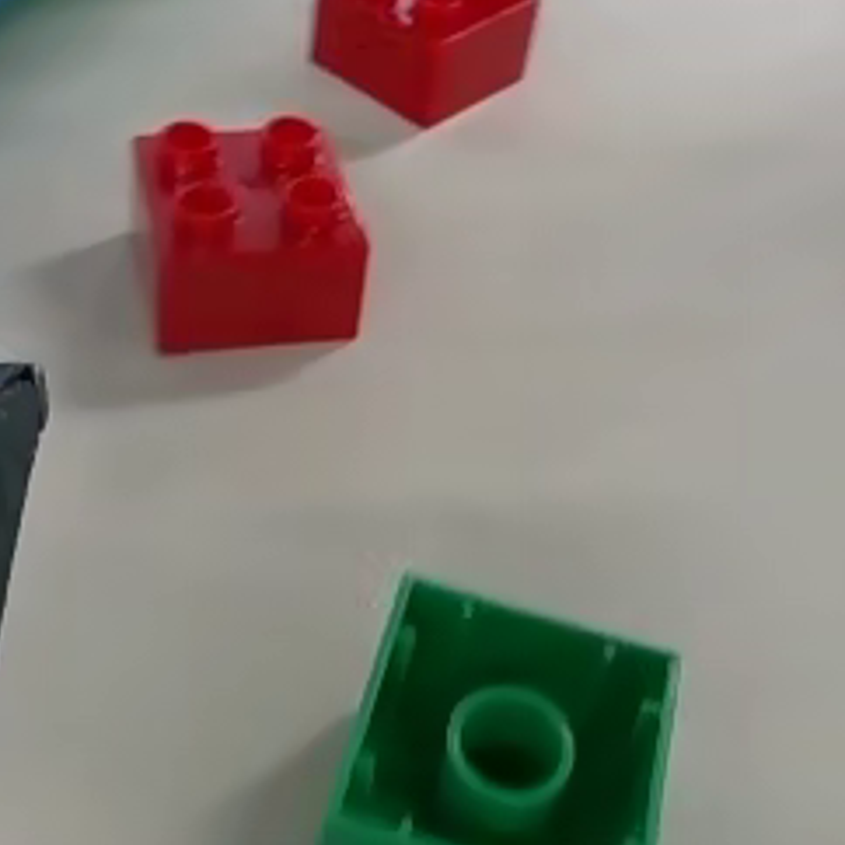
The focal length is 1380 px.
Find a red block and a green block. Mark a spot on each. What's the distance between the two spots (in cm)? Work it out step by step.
Red block: pixel (253, 225), depth: about 20.7 cm
Green block: pixel (494, 815), depth: about 13.9 cm
Gap across the image: about 7.2 cm
Depth gap = 20.7 - 13.9 = 6.8 cm
Distance = sqrt(gap across the image^2 + depth gap^2) = sqrt(7.2^2 + 6.8^2) = 9.9 cm
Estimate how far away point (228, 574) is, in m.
0.178
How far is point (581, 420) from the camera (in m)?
0.204
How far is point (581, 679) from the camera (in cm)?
15.1
